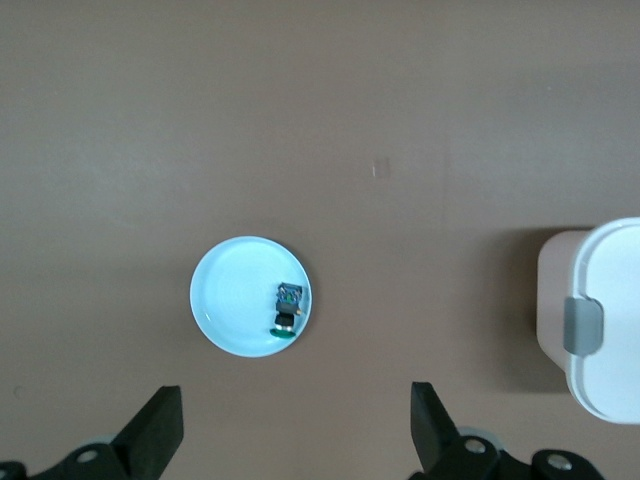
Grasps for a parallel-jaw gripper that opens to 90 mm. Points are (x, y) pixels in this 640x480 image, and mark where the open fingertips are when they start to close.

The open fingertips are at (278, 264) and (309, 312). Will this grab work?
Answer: No

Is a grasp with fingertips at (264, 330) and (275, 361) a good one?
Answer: Yes

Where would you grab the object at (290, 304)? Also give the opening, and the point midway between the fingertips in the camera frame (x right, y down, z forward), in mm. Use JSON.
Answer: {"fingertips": [[268, 314], [268, 364]], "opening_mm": 80, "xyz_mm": [-84, 147, 597]}

